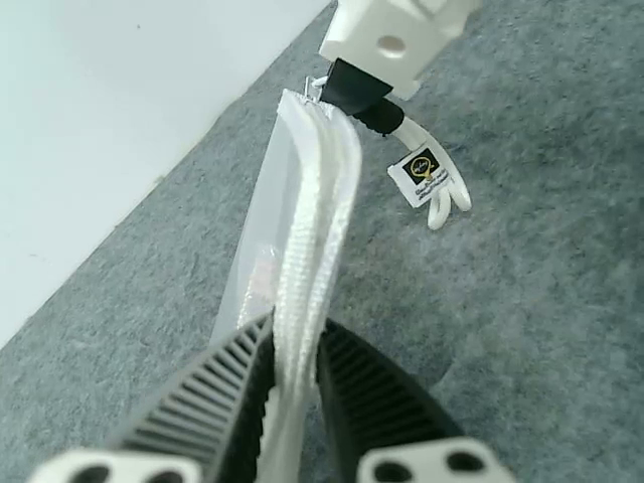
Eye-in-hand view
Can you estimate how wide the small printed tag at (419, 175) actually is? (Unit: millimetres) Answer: 26 millimeters
